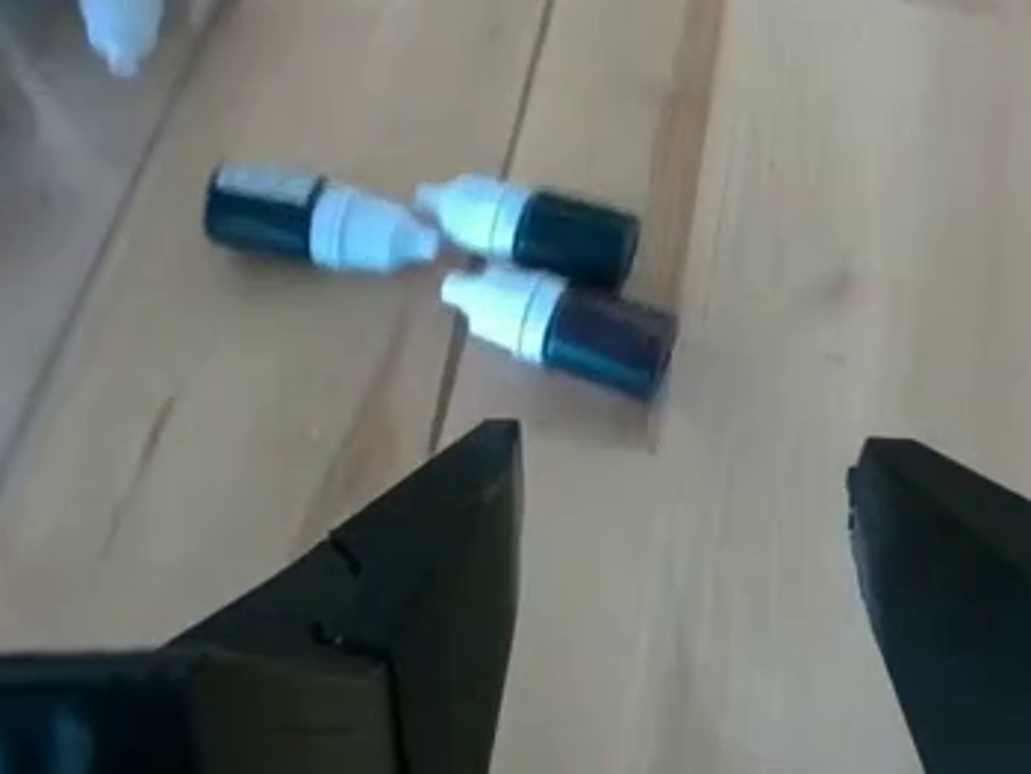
> Need depth of the small dropper bottle located at column 584, row 334 from the camera. I need it in meters.
0.186 m
> Determine whether the small dropper bottle located at column 584, row 334 is narrower than 0.03 m. Answer yes or no.
yes
> what length is the small dropper bottle located at column 584, row 334
I need it in meters.
0.049 m
